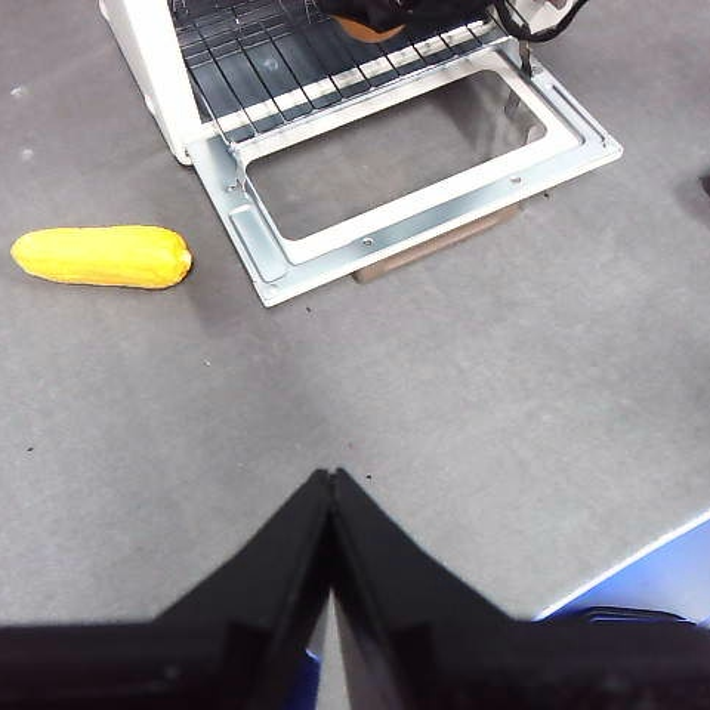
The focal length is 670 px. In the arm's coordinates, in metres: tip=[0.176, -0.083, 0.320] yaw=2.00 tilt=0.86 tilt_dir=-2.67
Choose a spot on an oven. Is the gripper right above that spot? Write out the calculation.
Oven: pixel (148, 52)
Spot straight below the gripper: (358, 659)
Gap right in the picture ≈ -0.124 m
Gap up in the picture ≈ 0.347 m
Picture right, in the arm's axes = (cos(yaw), sin(yaw)) = (cos(2.00), sin(2.00)) = (-0.416, 0.909)
Picture up, in the arm's axes = (-sin(yaw), cos(yaw)) = (-0.909, -0.416)
Move = gap right * picture right + gap up * picture up = -0.124 * (-0.416, 0.909) + 0.347 * (-0.909, -0.416) = (-0.264, -0.257) m
New position = tip + move = (0.176, -0.083) + (-0.264, -0.257) = (-0.088, -0.340) m
Distance to move = sqrt((-0.264)^2 + (-0.257)^2) = 0.368 m
Lined up (within 0.02 m)? 0.368 >= 0.02, so no
